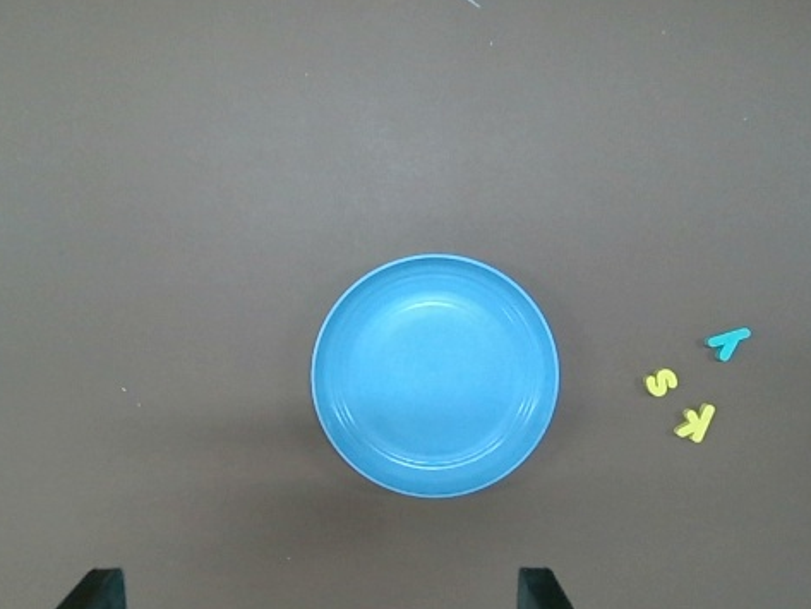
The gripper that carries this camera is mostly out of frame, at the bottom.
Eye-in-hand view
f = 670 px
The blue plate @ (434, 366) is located 39.2 cm from the end effector's fingertips.
